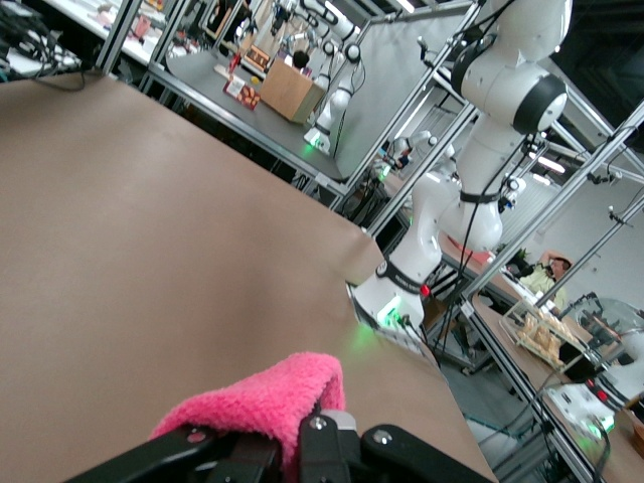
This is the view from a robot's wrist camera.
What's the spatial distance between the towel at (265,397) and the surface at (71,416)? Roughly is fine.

39 cm

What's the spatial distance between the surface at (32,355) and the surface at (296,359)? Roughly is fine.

43 cm

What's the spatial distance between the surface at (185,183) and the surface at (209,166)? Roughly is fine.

24 cm

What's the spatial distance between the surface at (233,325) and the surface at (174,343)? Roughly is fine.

13 cm

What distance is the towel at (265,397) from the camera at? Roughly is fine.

12 cm

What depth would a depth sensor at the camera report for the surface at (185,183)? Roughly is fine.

102 cm

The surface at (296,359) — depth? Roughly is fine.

14 cm

